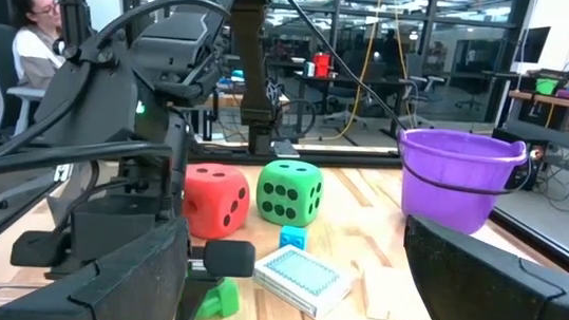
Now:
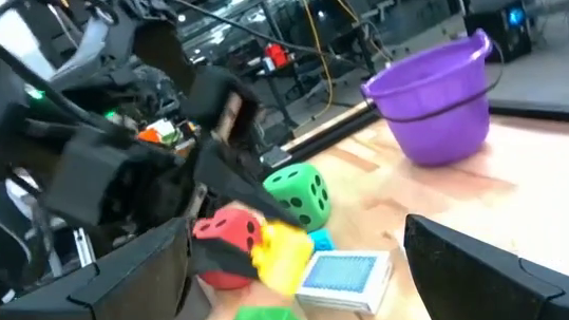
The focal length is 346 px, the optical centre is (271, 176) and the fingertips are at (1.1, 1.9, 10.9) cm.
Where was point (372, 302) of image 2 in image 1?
[320, 309]
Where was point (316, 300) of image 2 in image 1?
[271, 283]
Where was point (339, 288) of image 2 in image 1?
[297, 283]
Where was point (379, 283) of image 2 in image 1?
[334, 297]
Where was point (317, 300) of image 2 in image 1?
[272, 283]
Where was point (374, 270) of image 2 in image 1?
[334, 285]
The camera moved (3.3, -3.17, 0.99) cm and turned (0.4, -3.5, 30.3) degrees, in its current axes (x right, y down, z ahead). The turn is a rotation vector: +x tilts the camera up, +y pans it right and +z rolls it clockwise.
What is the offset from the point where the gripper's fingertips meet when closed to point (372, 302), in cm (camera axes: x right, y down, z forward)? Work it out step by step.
In image 1: (320, 309)
Lens distortion: small
With the camera's turn undone = (320, 309) rotated by (-0.4, 3.5, -30.3) degrees = (403, 265)
Shift in y = 265 - 302 = -37 px
Pixels from centre = 265 - 176 = 89 px
Depth = (focal length × move down - pixels from centre × move ahead) / shift = (346 × (-3.17) - 89 × 0.99) / (-37) = (-1096.82 - 88.11) / (-37) = -1184.93 / (-37) = 32.0 cm
Right of the camera ≈ 9.4 cm
Down from the camera ≈ 11.8 cm
Offset = (right, down, depth) - fingertips = (9.4, 11.8, 32.0) - (1.1, 1.9, 10.9) = (8.3, 9.9, 21.1) cm
Would the fingertips close on that exact spot? no
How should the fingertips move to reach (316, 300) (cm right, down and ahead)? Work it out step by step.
In image 1: (271, 283)
Lens distortion: small
With the camera's turn undone = (271, 283) rotated by (-0.4, 3.5, -30.3) degrees = (346, 266)
Shift in y = 266 - 300 = -34 px
Pixels from centre = 266 - 176 = 90 px
Depth = (focal length × move down - pixels from centre × move ahead) / shift = (346 × (-3.17) - 90 × 0.99) / (-34) = (-1096.82 - 89.1) / (-34) = -1185.92 / (-34) = 34.9 cm
Right of the camera ≈ 4.6 cm
Down from the camera ≈ 12.7 cm
Offset = (right, down, depth) - fingertips = (4.6, 12.7, 34.9) - (1.1, 1.9, 10.9) = (3.5, 10.8, 24.0) cm
Would the fingertips close on that exact spot? no
